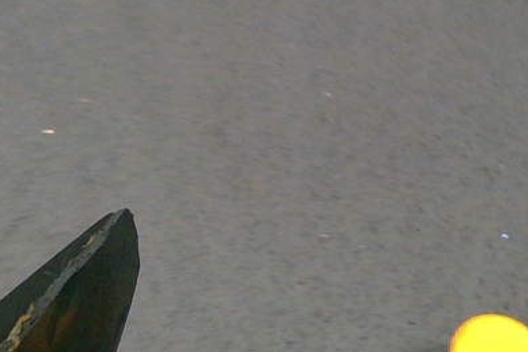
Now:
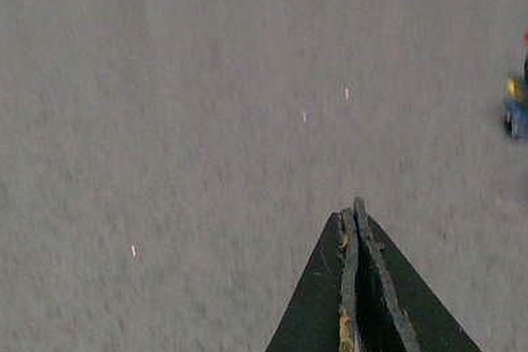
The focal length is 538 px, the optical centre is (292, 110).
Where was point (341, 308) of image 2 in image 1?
on the gripper
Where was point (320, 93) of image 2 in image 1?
[343, 190]
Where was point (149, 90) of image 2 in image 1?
[140, 178]
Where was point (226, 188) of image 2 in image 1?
out of view
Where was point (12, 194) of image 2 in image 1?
out of view
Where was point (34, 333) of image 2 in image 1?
out of view
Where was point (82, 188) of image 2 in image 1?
out of view
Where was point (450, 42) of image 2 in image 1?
[503, 97]
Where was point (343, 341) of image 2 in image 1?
on the gripper
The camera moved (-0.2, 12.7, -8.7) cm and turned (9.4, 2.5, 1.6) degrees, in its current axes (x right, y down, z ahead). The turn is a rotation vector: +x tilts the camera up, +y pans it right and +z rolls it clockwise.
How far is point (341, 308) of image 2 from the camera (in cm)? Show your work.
In image 1: it moves with the camera, so can't triangulate
Depth by eye ≈ 7.3 cm
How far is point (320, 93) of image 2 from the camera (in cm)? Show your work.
In image 1: (343, 190)
Lens distortion: small
Without the rotation = (343, 190) rotated by (-9.4, -2.5, -1.6) degrees = (324, 282)
Parallax in y = 282 - 93 = 189 px
Pixels from centre = 282 - 110 = 172 px
Depth = (focal length * move down - pixels from centre * move ahead) / parallax = (538 * 12.7 - 172 * (-8.7)) / 189 = (6832.6 - (-1496.4)) / 189 = 8329 / 189 = 44.1 cm
